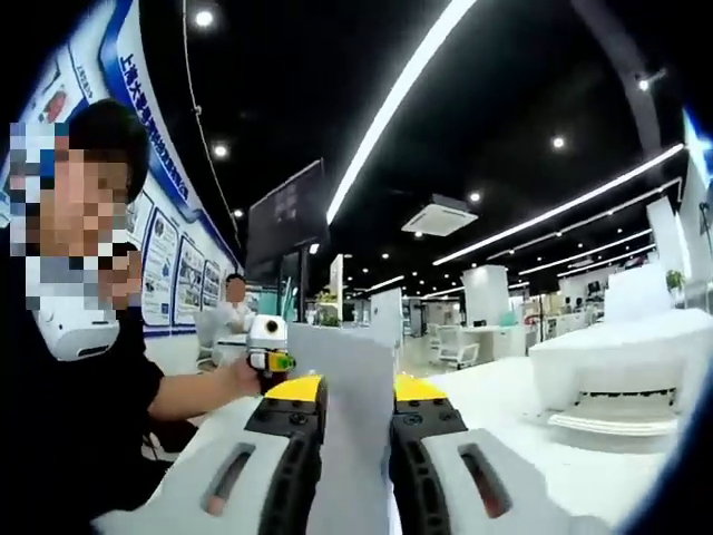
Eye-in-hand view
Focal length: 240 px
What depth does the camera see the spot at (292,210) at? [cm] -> Looks like 96.6 cm.
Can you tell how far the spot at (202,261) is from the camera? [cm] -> Maybe 308.3 cm.
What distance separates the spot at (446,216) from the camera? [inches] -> Roughly 127.9 in.
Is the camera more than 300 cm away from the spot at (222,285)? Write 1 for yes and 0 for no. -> 1
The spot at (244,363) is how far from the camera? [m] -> It's about 0.365 m away.
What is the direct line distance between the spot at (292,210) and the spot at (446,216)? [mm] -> About 2854 mm, straight-line.
